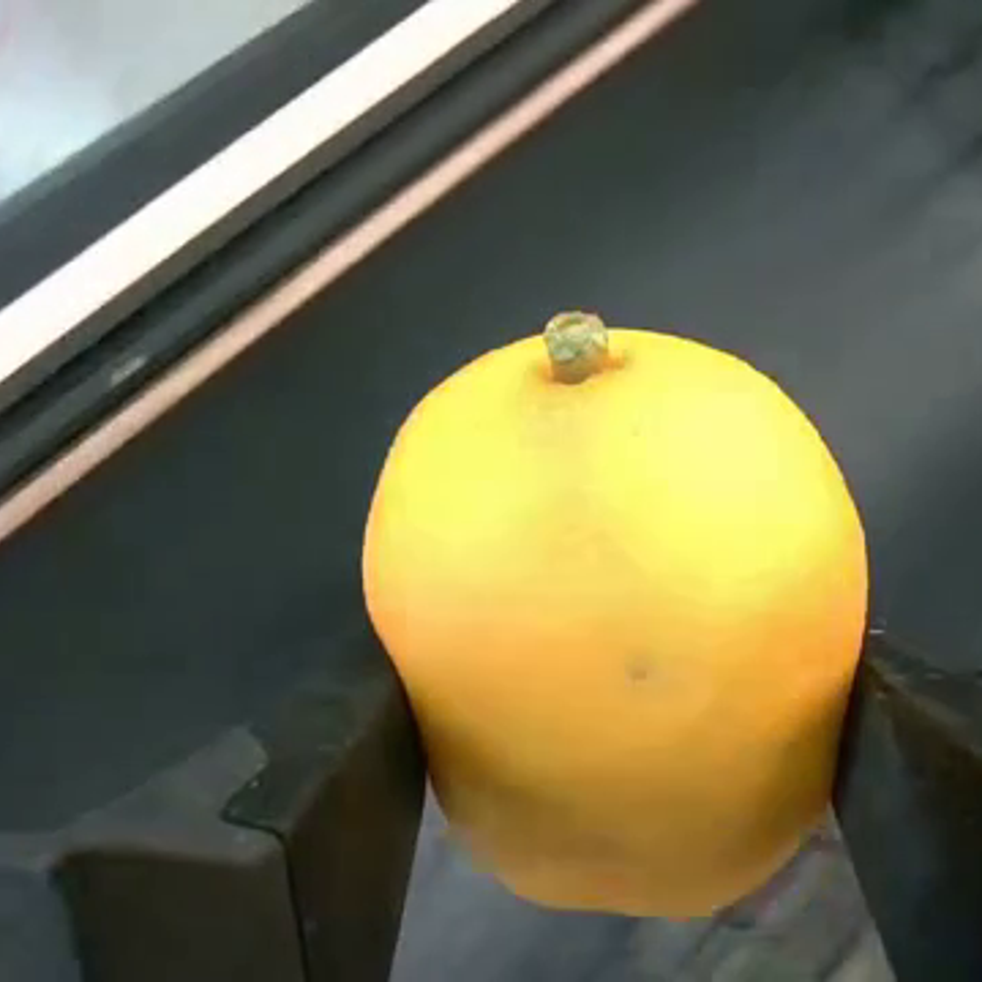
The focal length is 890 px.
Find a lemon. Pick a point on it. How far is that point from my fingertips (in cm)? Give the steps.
Where the fingertips would meet: at (627, 654), depth ≈ 11.0 cm
Lemon: at (615, 626), depth ≈ 7.9 cm
Forward = object depth − fingertip depth = 7.9 − 11.0 = -3.1 cm
Right of the fingertips ≈ -0.4 cm
Down from the fingertips ≈ -0.8 cm
Straight-line distance = √(forward² + right² + down²) = √((-3.1)² + (-0.4)² + (-0.8)²) = 3.2 cm
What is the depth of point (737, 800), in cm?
8.6
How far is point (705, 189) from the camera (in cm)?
28.2
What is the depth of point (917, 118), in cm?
29.8
